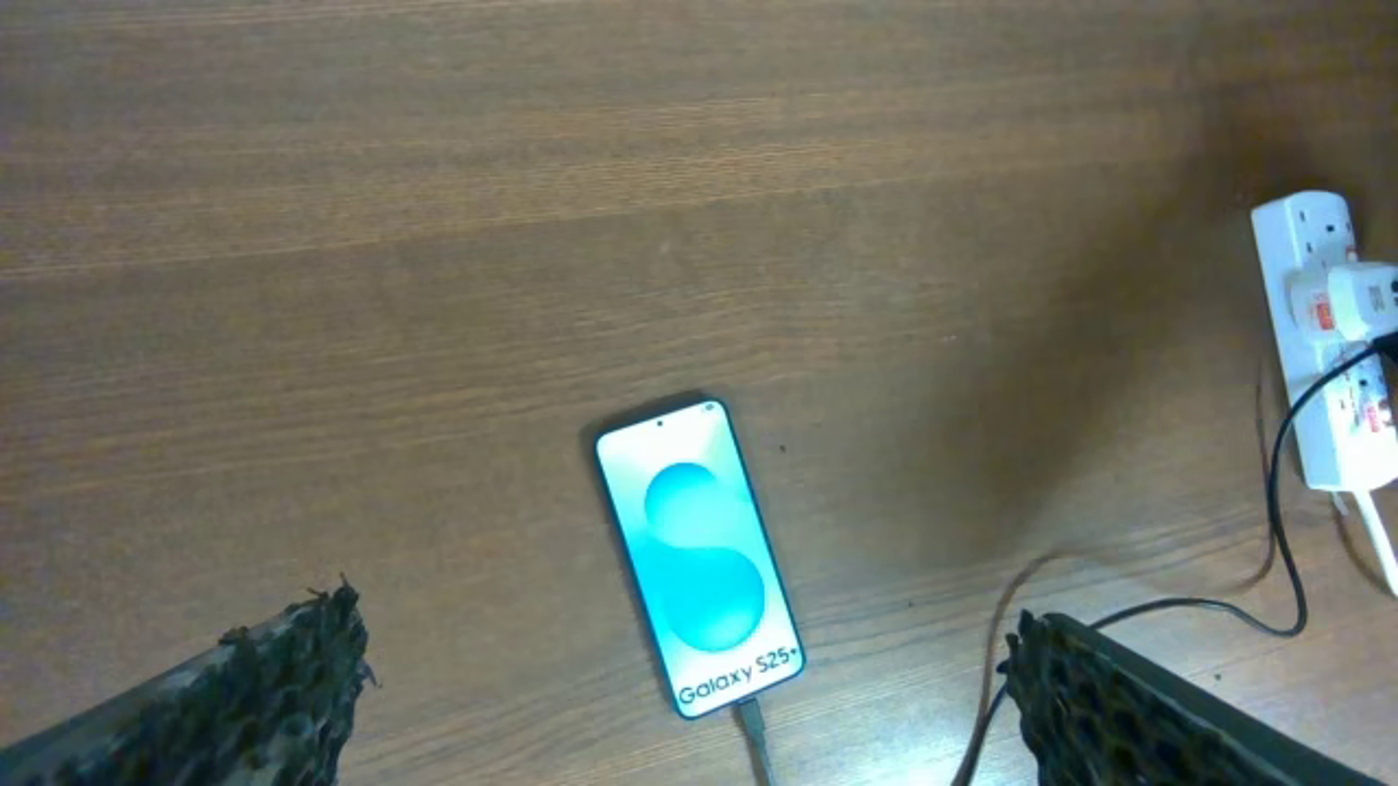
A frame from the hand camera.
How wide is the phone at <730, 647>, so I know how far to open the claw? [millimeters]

72

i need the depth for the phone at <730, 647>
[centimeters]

37.5

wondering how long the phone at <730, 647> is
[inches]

6.1

